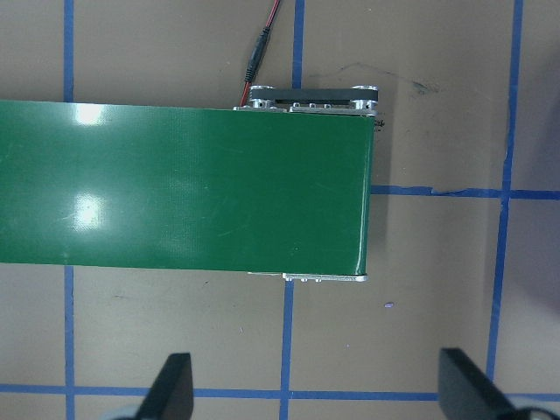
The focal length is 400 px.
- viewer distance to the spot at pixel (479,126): 44 centimetres
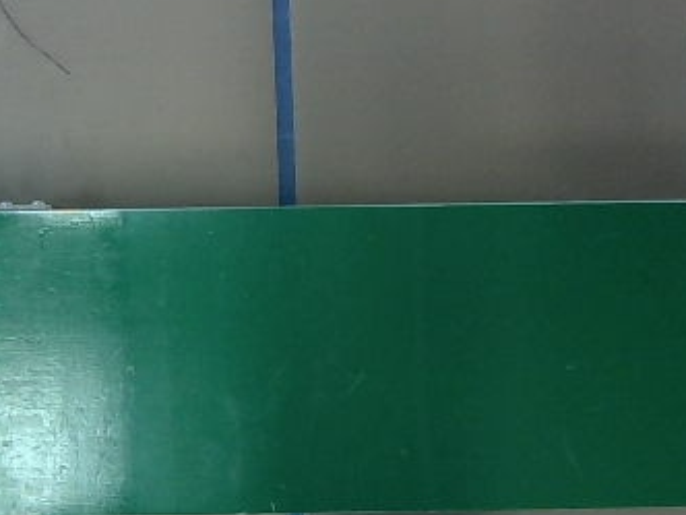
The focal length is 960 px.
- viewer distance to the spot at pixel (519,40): 55 centimetres
